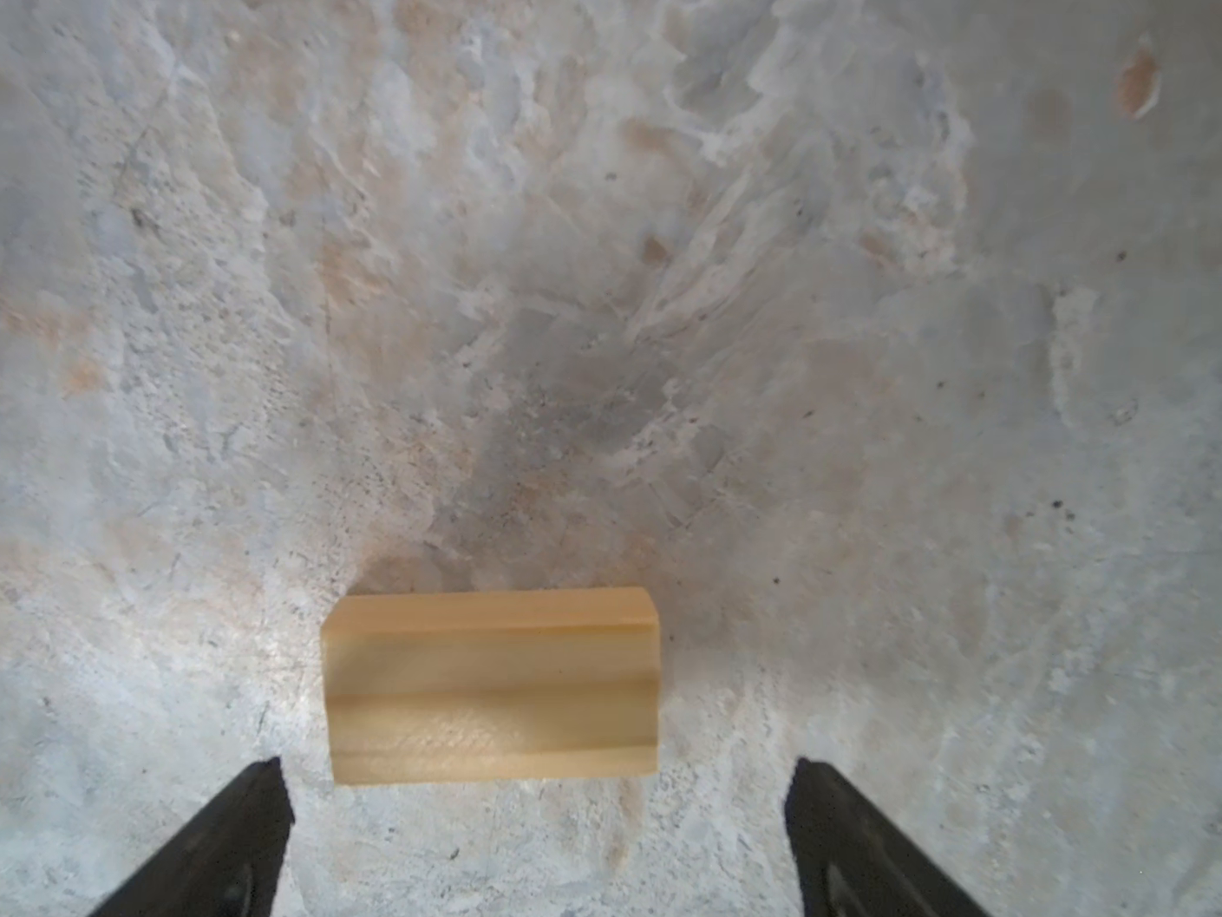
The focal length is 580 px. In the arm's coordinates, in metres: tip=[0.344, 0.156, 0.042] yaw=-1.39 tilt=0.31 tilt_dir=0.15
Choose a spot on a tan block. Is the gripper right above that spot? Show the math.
Tan block: at (493, 686)
Going straight down, the gripper lands at: (525, 754)
Gap right in the image ≈ -0.006 m
Gap up in the image ≈ 0.012 m
Image right, in the arm's axes = (cos(yaw), sin(yaw)) = (cos(-1.39), sin(-1.39)) = (0.180, -0.984)
Image up, in the arm's axes = (-sin(yaw), cos(yaw)) = (0.984, 0.180)
Move = gap right * image right + gap up * image up = -0.006 * (0.180, -0.984) + 0.012 * (0.984, 0.180) = (0.011, 0.008) m
Target = tip + move = (0.344, 0.156) + (0.011, 0.008) = (0.355, 0.164) m
Length of the move = sqrt(0.011^2 + 0.008^2) = 0.014 m
Lined up (within 0.02 m)? 0.014 < 0.02, so yes
